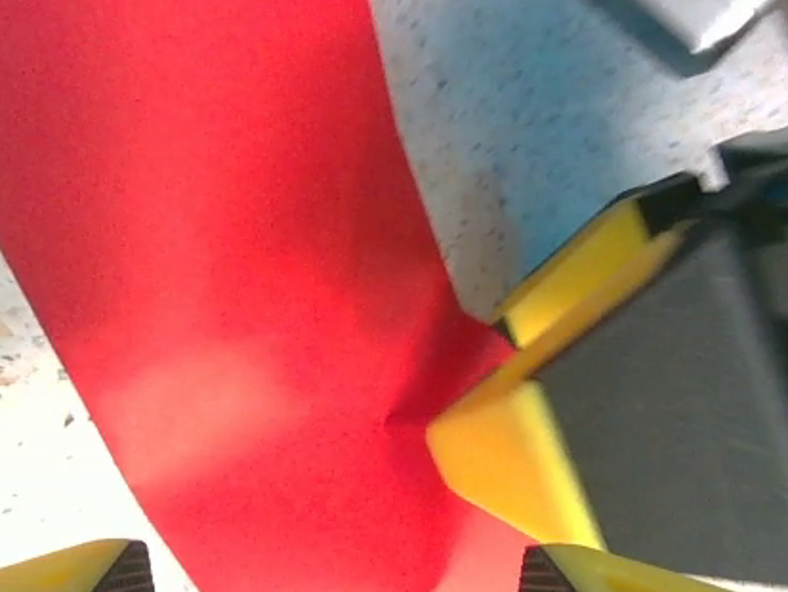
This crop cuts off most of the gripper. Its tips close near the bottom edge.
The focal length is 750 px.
Q: gripper axis vs the red sheet seen at (128, 29): inside 3 cm? Answer in JSON.
A: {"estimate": false}
Q: Determine the axial distance between the fingertips and the red sheet seen at (128, 29). In cm, please. Answer in JSON.
A: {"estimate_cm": 9.0}
